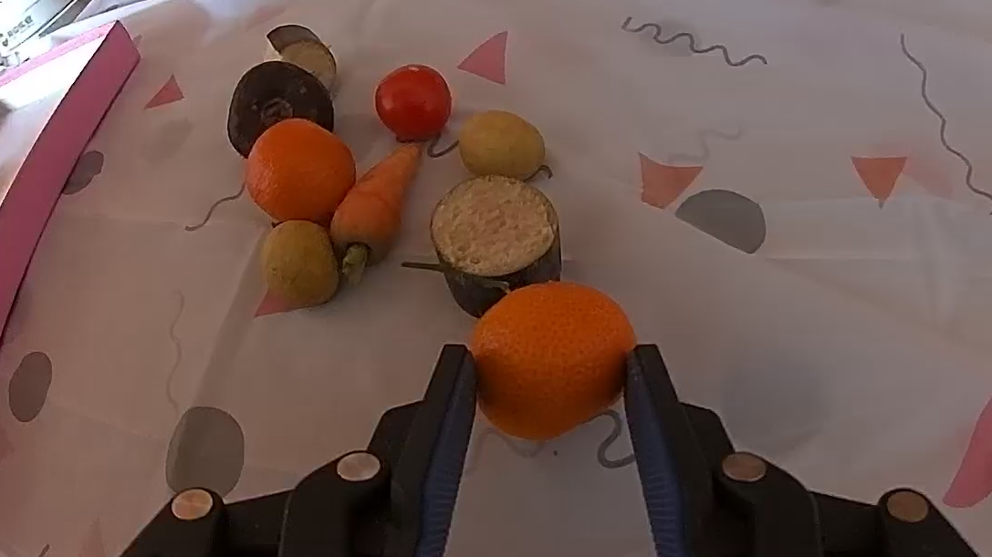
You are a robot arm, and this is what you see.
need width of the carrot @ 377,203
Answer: 1.9 centimeters.
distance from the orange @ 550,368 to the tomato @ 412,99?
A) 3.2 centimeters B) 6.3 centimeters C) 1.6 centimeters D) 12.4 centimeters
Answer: D
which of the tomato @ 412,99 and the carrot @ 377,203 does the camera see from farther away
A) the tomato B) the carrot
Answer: A
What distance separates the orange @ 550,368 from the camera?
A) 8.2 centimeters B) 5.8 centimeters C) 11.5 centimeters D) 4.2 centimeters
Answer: C
